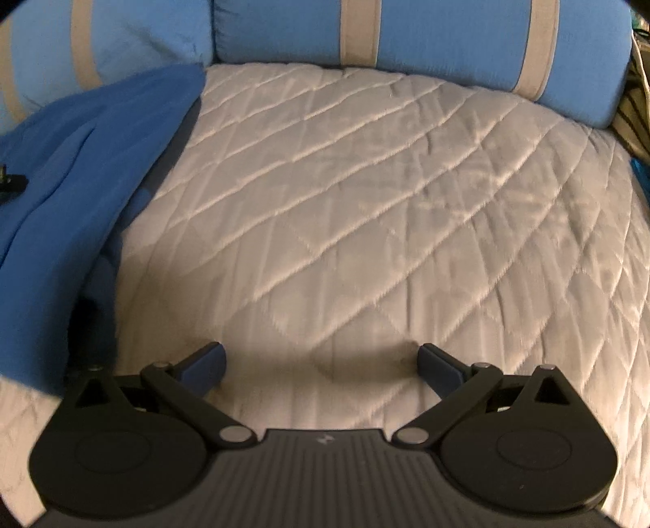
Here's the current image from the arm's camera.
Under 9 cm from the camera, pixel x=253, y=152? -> No
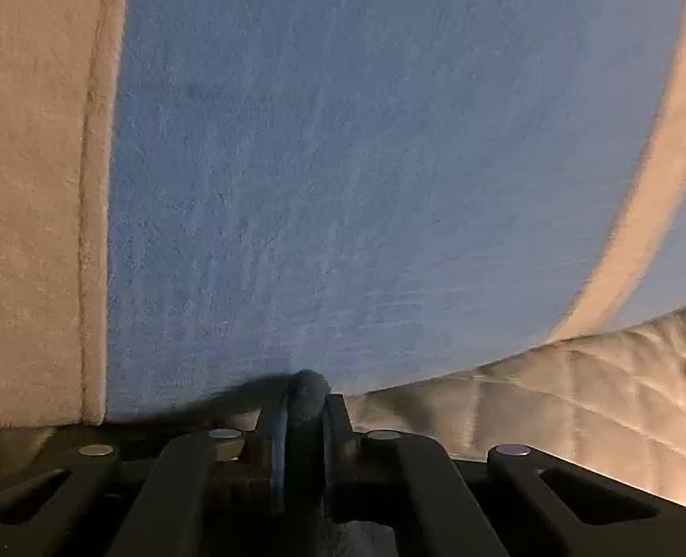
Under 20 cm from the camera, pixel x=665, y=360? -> No
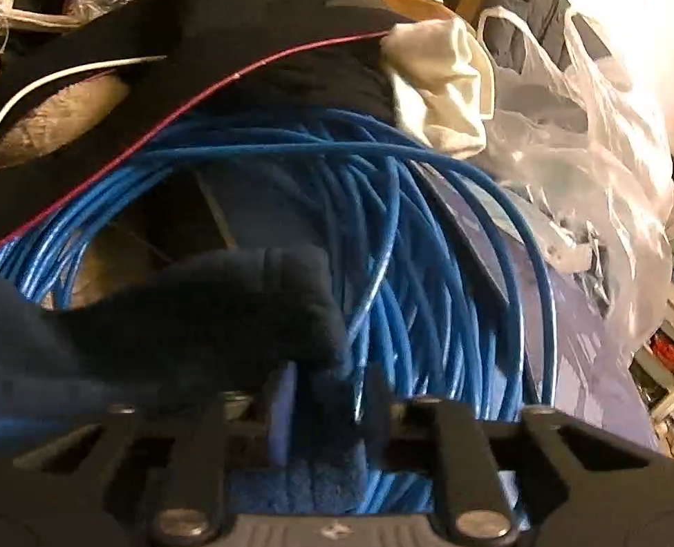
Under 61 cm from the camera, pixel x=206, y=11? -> Yes
